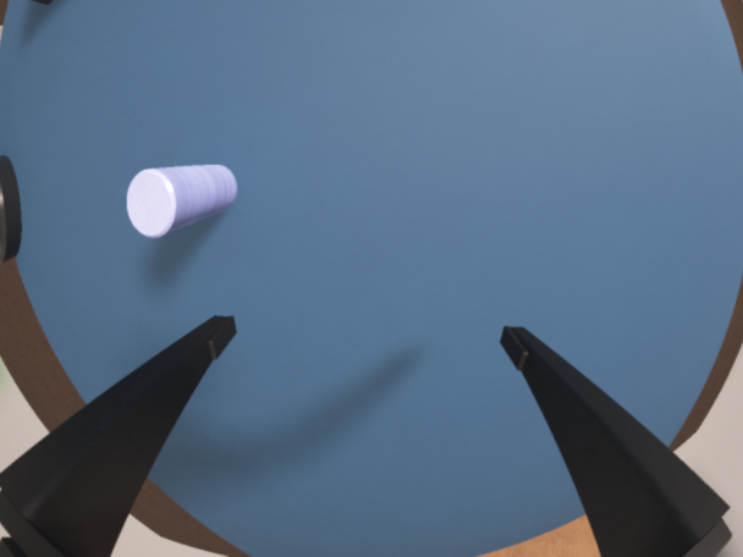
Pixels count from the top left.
What's the planar correction from the current tool axis to the cylinder at <179, 197>, in inches? Format: JSON Use signs: + is right and down. -> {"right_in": -2.1, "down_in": -1.9}
What's the distance from the claw tips to the surface at <298, 508>, in inches? Format: JSON -> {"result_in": 9.2}
Operator check: the surface at <220, 130> left or right of TCP? Format: JSON -> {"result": "left"}
My fingers need to get to the surface at <373, 520>. Left or right, up or down, forward or back, by how much each, in inches? Format: JSON Positive means right and down and forward. -> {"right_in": 0.2, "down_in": 9.7, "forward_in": 1.4}
The surface at <220, 130>: how far in front of the fingers, along the direction the hand points, in inches? Format: JSON -> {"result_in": 1.2}
In the gripper frame, how far must I translate up or down so I'm aligned with the surface at <220, 130>, in inches? Format: JSON Use signs: + is down. -> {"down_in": -2.9}
